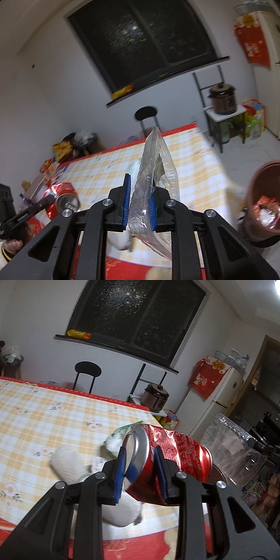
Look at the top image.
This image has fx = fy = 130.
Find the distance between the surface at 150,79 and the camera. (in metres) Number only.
1.395
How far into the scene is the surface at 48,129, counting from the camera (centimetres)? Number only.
142.9
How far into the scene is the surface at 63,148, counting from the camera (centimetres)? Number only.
138.4
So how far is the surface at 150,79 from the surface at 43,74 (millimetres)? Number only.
1493
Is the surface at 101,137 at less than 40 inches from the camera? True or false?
False
